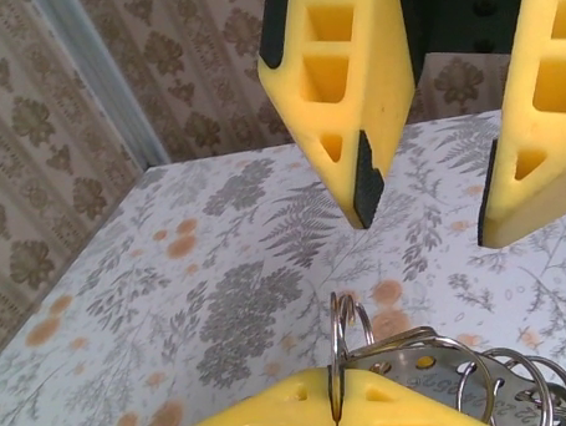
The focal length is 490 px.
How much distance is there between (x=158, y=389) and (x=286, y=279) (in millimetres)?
158

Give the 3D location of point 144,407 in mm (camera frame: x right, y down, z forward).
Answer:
(-121, 172, 437)

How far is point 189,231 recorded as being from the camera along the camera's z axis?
64.2 cm

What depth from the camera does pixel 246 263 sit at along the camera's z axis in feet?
1.79

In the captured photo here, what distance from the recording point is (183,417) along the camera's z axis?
0.41 metres

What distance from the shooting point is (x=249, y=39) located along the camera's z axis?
2.322ft

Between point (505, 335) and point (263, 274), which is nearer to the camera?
point (505, 335)

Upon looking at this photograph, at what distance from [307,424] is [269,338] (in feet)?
1.27

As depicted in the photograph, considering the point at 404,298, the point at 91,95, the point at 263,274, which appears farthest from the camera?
the point at 91,95

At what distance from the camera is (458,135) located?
59.6 cm

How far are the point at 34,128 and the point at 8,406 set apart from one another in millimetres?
376

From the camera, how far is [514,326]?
0.36 m

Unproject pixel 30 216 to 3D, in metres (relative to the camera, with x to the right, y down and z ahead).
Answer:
(-0.339, 0.004, 0.683)

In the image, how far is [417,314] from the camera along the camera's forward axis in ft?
1.34

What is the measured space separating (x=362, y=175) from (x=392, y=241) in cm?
40.3

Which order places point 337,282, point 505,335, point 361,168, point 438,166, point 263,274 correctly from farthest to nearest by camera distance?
point 438,166 > point 263,274 > point 337,282 > point 505,335 > point 361,168

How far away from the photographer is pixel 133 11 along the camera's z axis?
2.406 ft

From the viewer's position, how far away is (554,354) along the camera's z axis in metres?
0.33

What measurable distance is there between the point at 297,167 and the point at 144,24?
12.63 inches

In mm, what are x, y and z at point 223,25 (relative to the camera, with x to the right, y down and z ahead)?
(-85, -269, 706)

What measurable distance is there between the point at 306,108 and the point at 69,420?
0.46 m

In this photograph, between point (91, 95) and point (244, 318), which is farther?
point (91, 95)

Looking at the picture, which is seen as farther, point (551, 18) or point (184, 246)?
point (184, 246)
